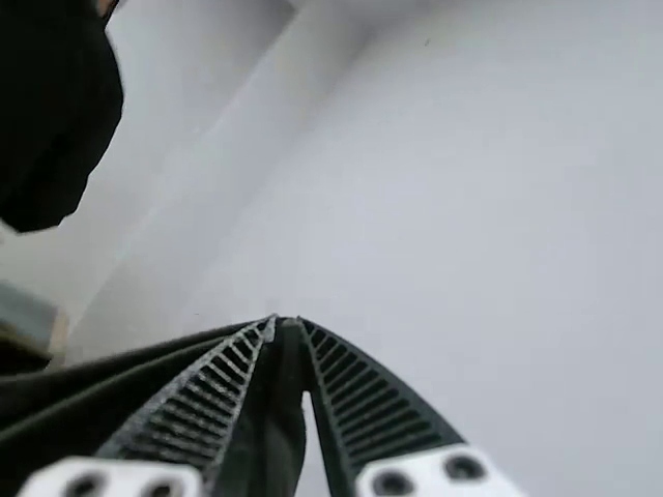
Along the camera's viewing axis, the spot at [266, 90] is 139cm out.
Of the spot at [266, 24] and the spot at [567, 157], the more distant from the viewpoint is the spot at [266, 24].
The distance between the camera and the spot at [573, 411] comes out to 45cm.
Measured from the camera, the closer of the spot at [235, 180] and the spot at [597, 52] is the spot at [597, 52].
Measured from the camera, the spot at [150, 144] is 140cm away.
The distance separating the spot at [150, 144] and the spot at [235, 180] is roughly 29cm.
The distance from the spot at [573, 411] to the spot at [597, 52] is 53cm.
